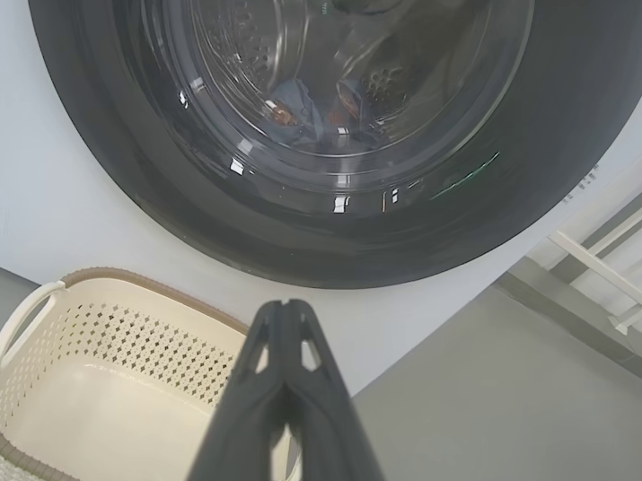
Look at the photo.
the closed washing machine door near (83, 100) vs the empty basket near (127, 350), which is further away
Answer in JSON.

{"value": "empty basket"}

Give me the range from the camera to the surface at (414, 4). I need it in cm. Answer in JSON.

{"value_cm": 39.2}

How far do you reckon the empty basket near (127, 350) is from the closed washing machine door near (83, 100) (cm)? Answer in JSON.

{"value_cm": 31.5}

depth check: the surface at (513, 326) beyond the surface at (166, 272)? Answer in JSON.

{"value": true}

